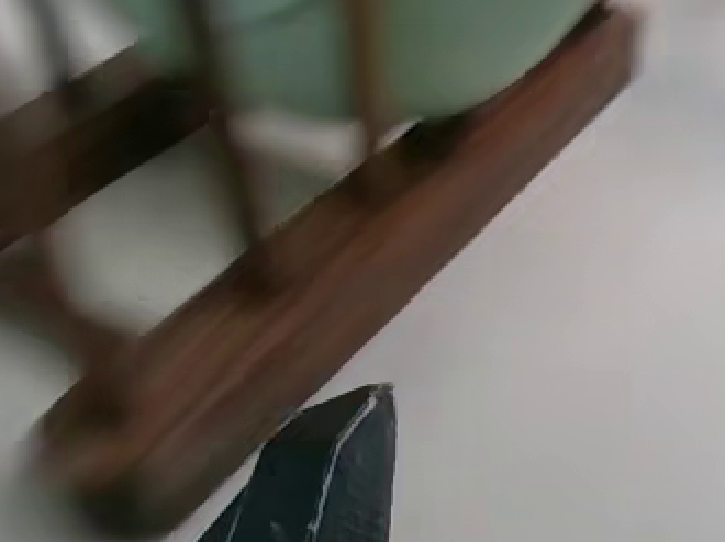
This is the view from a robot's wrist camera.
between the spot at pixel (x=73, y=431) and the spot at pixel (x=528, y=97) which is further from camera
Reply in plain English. Probably the spot at pixel (x=528, y=97).
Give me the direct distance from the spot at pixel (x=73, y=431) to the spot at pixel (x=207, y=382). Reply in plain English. The distance is about 0.9 inches.
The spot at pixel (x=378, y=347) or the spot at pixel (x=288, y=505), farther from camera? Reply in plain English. The spot at pixel (x=378, y=347), by depth.
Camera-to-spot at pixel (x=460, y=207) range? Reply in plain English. That's 8.0 inches.
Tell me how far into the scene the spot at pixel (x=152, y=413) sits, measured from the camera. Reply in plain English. The camera is 6.0 inches from the spot at pixel (x=152, y=413).
